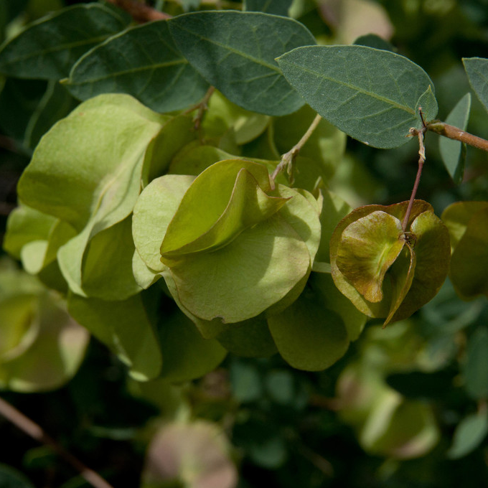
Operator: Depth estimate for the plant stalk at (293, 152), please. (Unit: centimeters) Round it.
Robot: 18 centimeters
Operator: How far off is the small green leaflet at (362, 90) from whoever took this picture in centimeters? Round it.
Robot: 19 centimeters
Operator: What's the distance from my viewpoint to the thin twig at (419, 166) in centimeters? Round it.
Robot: 17 centimeters
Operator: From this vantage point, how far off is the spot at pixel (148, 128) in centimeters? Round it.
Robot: 19 centimeters
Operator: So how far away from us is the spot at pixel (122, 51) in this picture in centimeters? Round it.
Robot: 21 centimeters
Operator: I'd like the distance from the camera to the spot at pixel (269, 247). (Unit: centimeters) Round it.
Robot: 17 centimeters
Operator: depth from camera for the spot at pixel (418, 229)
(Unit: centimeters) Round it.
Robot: 17 centimeters
